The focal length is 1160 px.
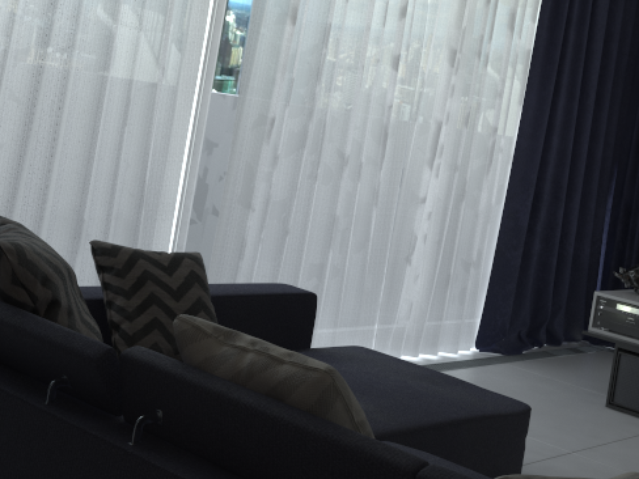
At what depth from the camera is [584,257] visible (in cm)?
680

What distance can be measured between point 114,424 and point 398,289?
3129mm

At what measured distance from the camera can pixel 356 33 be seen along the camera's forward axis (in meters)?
5.05

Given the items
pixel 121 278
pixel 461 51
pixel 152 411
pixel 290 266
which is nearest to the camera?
pixel 152 411

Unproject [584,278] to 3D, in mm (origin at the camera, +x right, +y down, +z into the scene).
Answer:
(1571, 233, 6830)

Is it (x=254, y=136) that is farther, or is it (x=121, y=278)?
(x=254, y=136)

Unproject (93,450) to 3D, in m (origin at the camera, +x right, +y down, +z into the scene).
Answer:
(-0.46, 0.43, 2.52)

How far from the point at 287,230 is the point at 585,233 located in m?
2.50

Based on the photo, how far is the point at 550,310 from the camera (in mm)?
6592

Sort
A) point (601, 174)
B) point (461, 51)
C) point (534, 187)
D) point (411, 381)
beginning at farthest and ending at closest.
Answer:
point (601, 174) → point (534, 187) → point (461, 51) → point (411, 381)

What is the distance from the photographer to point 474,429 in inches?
146

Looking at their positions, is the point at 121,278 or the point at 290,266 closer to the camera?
the point at 121,278

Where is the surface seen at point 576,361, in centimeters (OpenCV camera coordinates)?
(142, 67, 639)

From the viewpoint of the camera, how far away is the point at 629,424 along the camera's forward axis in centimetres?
515

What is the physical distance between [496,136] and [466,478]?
4.19 meters

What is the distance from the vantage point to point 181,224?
4730 mm

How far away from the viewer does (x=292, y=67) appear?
15.8 ft

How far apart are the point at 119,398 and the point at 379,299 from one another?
9.85 ft

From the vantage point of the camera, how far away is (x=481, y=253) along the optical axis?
6.11 meters

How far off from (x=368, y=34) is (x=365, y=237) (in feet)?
3.08

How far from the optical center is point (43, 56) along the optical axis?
13.1 feet

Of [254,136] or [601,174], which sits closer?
[254,136]

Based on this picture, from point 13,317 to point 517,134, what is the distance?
3.82 meters
